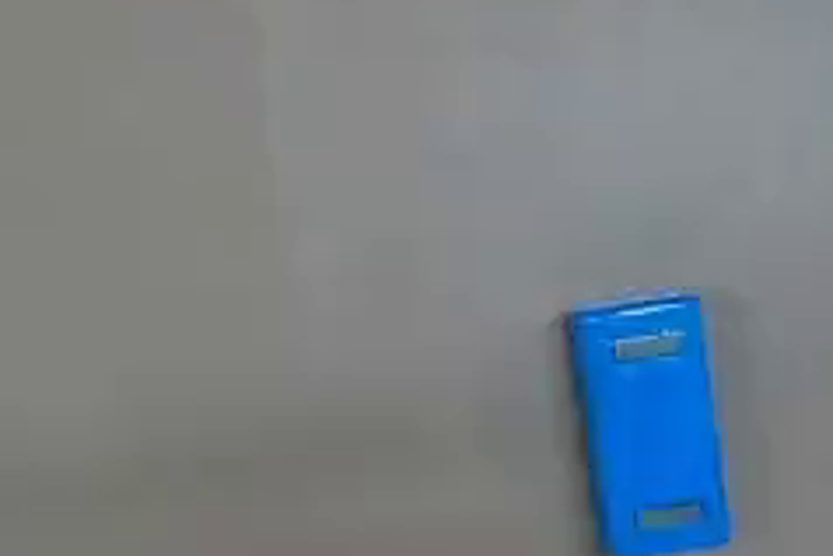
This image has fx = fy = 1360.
From the image, the width of the blue rectangular eraser block at (642, 347) is estimated at 54 millimeters.
The maximum extent of the blue rectangular eraser block at (642, 347) is roughly 109 millimeters.
